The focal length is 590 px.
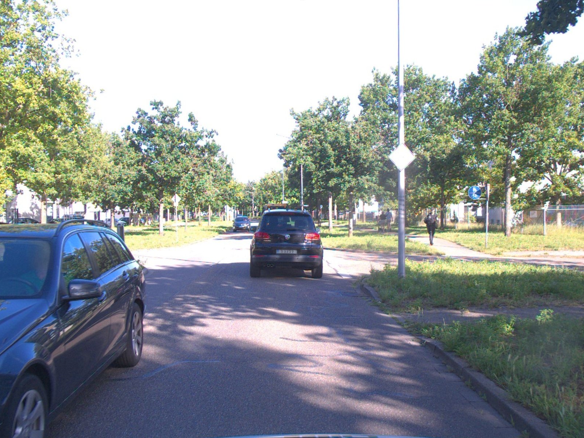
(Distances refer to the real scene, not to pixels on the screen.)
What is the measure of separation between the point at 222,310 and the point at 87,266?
435 centimetres

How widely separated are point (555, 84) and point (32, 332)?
1134 inches

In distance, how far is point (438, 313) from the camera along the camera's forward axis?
362 inches

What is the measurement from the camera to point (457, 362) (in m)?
6.12

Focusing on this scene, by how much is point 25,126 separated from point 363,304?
1253 centimetres

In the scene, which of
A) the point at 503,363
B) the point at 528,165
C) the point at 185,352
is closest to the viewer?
the point at 503,363

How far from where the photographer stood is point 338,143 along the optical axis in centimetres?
3359

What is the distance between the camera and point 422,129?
51.0m

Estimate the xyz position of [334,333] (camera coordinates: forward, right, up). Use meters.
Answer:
(7.80, 0.56, -1.44)

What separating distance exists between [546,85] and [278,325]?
24746 millimetres

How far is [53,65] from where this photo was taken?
51.7ft

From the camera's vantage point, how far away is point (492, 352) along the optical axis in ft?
19.2

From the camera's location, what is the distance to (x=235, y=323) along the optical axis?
863 cm

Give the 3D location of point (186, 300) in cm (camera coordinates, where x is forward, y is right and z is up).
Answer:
(1075, -191, -141)

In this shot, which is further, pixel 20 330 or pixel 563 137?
pixel 563 137

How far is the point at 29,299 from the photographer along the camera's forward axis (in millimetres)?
4210

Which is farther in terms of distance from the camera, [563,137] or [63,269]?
[563,137]

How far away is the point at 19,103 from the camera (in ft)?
48.9

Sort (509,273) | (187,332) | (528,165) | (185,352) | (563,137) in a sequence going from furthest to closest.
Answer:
(528,165)
(563,137)
(509,273)
(187,332)
(185,352)

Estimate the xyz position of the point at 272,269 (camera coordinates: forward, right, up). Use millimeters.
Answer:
(14414, -475, -1181)

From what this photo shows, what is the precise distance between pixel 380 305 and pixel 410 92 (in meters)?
46.9

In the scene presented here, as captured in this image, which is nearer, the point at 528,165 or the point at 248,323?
the point at 248,323

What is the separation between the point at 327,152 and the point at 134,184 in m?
16.6
